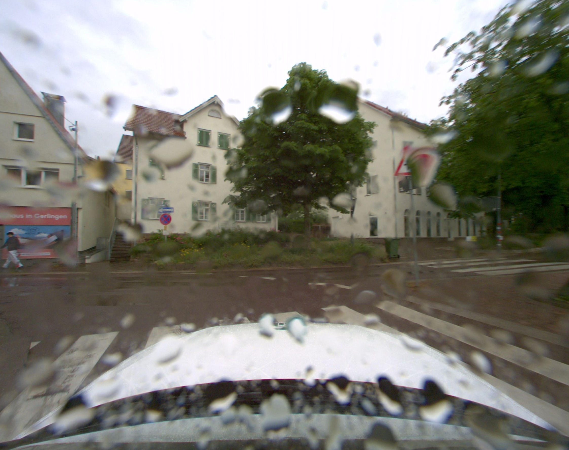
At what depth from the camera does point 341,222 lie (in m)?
25.5

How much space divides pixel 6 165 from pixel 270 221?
15631 mm

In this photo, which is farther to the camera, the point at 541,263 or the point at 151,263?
the point at 151,263

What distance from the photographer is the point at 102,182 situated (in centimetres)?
1746

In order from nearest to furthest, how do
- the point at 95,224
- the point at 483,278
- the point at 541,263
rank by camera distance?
the point at 483,278, the point at 541,263, the point at 95,224

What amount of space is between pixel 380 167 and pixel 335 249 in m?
6.16

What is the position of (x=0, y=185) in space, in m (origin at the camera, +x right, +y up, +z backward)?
(-15.23, 2.10, -12.98)

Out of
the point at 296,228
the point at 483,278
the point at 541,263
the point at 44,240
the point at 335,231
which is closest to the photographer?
the point at 483,278

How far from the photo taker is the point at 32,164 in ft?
44.0

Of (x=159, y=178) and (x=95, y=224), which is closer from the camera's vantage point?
(x=159, y=178)

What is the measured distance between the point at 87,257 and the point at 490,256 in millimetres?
22009

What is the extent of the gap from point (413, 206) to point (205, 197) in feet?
57.6

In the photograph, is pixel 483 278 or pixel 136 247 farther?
pixel 136 247

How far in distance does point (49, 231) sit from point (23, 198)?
2151 millimetres

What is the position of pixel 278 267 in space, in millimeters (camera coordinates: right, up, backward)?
(-304, -1888, -10993)

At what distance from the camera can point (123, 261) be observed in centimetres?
1410

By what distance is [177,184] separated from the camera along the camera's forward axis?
1667cm

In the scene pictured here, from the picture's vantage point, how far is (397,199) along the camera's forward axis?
20.5 meters

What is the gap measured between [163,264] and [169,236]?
12.6 feet

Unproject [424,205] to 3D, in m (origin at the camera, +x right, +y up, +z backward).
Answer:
(12.87, 1.81, -22.97)

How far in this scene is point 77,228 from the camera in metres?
14.0

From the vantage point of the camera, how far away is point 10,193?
515 inches

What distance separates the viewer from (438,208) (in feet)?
79.4
